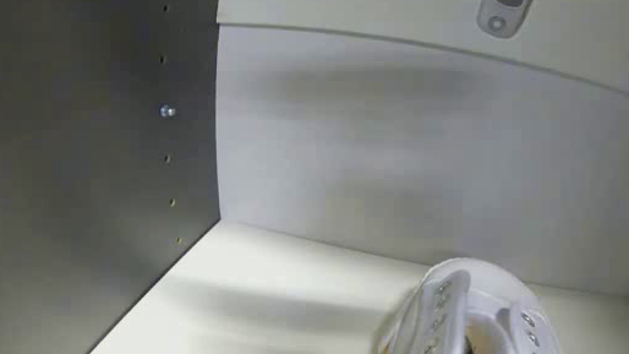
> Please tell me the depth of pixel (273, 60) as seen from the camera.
Approximately 22.3 cm
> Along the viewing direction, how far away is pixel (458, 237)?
Approximately 23.6 cm
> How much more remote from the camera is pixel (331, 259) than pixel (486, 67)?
Approximately 6.8 cm
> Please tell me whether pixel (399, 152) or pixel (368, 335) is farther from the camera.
Pixel (399, 152)
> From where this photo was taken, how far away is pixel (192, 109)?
Approximately 23.5 cm
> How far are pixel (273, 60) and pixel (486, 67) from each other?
Approximately 11.8 cm
